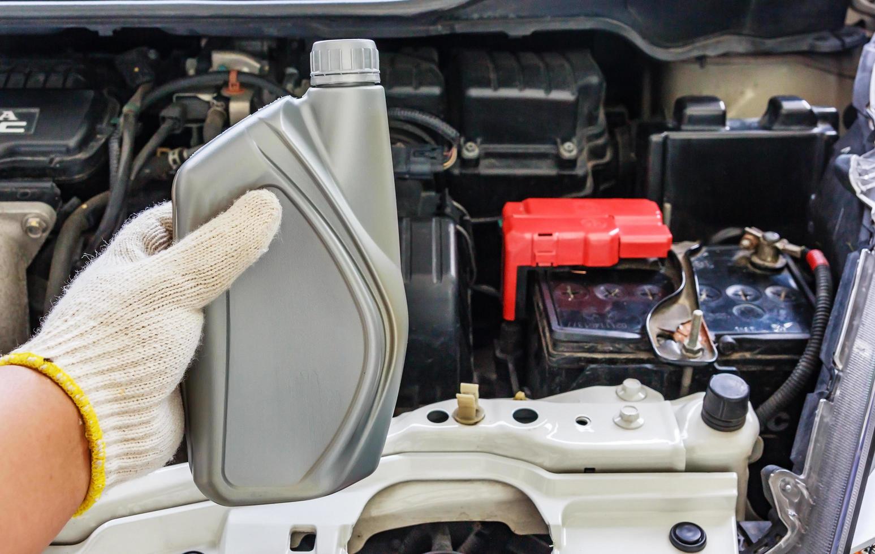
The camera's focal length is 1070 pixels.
**Question:** Work out how far the red battery terminal cover seen at (577, 236) is from the oil bottle cap seen at (344, 62). Reply in plain English.
**Answer:** About 0.284 m, straight-line.

**Question:** How far is the car battery seen at (623, 303) to the gray plastic oil bottle seen at (299, 295)? Reply in plain English.
**Answer:** It comes to 0.285 m.

**Question:** Which is closer to where the photo was taken from, the oil bottle cap seen at (344, 62) or the red battery terminal cover seen at (577, 236)? Reply in plain English.
**Answer:** Looks like the oil bottle cap.

**Question:** From this vantage point, how far off is pixel (748, 34)? Reply in plain English.
**Answer:** Maybe 0.839 m.

